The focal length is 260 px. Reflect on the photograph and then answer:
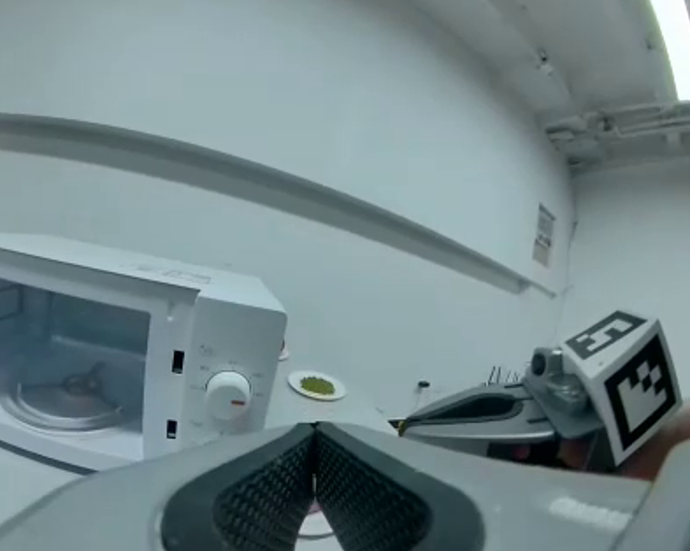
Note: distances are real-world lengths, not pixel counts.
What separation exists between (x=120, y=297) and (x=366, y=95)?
1612 mm

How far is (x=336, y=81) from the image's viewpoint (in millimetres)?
1286

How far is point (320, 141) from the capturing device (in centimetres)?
128.1

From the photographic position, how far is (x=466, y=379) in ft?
7.33

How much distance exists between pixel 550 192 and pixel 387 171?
218.7 cm

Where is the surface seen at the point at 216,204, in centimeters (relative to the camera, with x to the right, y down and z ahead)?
(-63.0, -36.3, 121.5)

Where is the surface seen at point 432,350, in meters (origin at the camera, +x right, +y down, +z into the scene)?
(0.685, 0.569, 1.969)

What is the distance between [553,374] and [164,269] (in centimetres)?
39.8

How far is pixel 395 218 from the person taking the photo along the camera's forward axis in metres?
1.59

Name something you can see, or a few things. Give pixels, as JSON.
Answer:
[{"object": "glass turntable", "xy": [62, 395]}]

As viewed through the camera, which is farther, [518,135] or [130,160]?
[518,135]

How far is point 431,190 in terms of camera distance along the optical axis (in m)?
1.63

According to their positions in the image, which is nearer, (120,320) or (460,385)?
(120,320)

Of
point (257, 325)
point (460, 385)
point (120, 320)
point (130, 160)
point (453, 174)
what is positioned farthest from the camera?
point (460, 385)

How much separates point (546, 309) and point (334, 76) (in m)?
3.23

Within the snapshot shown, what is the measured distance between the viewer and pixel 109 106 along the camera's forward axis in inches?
32.30

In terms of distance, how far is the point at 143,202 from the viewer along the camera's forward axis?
3.450 feet

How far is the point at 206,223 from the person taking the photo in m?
1.20
